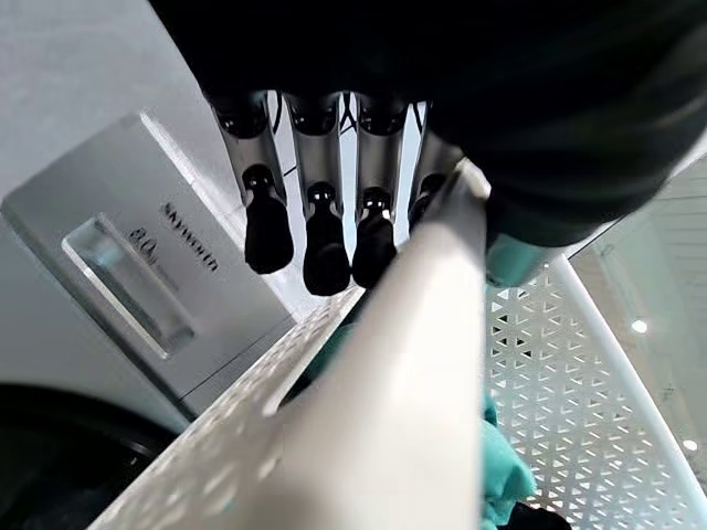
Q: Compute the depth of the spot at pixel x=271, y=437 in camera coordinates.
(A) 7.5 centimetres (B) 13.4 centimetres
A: (A)
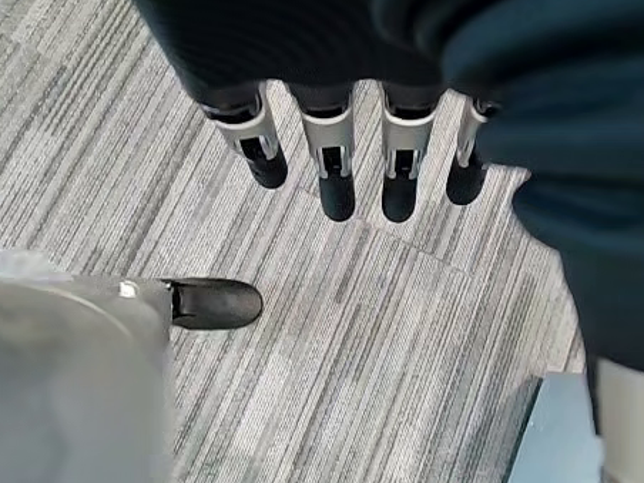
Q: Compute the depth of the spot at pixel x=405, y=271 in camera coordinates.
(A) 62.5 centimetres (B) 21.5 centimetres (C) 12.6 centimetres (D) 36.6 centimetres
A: (A)
